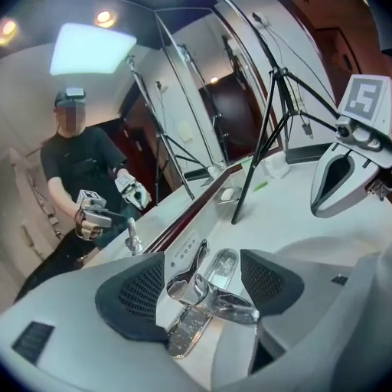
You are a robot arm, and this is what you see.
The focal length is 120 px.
> Camera-wise, the surface at (276, 132) or the faucet located at (209, 295), which is closer? Tell me briefly.
The faucet located at (209, 295) is closer.
> Camera distance of the surface at (272, 189)? Report lengths in cm. Tell me briefly.
Looks like 43.8 cm.
> Does the camera see the surface at (181, 94) at a greater distance than the surface at (185, 265)? Answer yes or no.
Yes.
> The surface at (206, 189) or the surface at (276, 227), farther from camera? Tell me briefly.
The surface at (206, 189) is the farther one.
> how far is the faucet located at (209, 295) from the surface at (206, 189) in real life
Report lengths in cm. Tell me briefly.
Estimated: 28.5 cm.
> Need depth of the surface at (234, 246) from the camera. Report lengths in cm. Tell me briefly.
Estimated at 29.1 cm.
> What is the distance between the surface at (185, 265) and the surface at (276, 132), measured point to point? Report lengths in cm. Tell me briefly.
That's roughly 44.9 cm.
